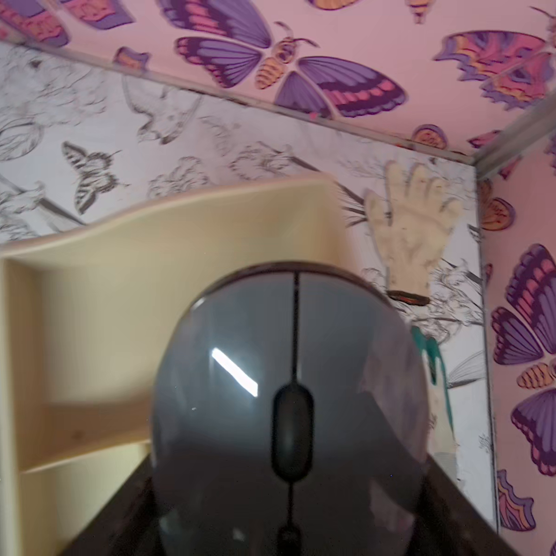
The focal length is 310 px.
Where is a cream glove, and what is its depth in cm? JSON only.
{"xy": [412, 236], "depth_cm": 48.4}
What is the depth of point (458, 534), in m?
0.060
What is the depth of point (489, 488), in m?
0.429
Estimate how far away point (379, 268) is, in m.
0.470
